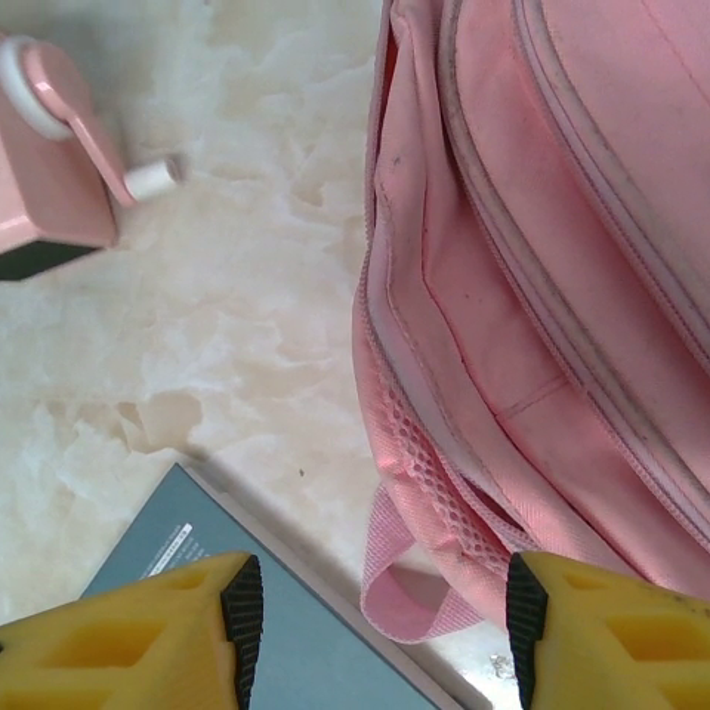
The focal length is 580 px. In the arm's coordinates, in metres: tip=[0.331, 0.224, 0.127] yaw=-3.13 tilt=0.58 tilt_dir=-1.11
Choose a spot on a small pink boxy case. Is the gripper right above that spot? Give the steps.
Small pink boxy case: at (12, 151)
Where the gripper would land: (450, 507)
Error right in the picture ≈ -0.147 m
Error up in the picture ≈ 0.114 m
Picture right, in the arm's axes = (cos(yaw), sin(yaw)) = (cos(-3.13), sin(-3.13)) = (-1.000, -0.012)
Picture up, in the arm's axes = (-sin(yaw), cos(yaw)) = (0.012, -1.000)
Move = error right · picture right + error up · picture up = -0.147 · (-1.000, -0.012) + 0.114 · (0.012, -1.000) = (0.148, -0.112) m
Goal = tip + move = (0.331, 0.224) + (0.148, -0.112) = (0.479, 0.112) m
Length of the move = √(0.148² + (-0.112)²) = 0.186 m
Lined up (within 0.02 m)? 0.186 ≥ 0.02, so no
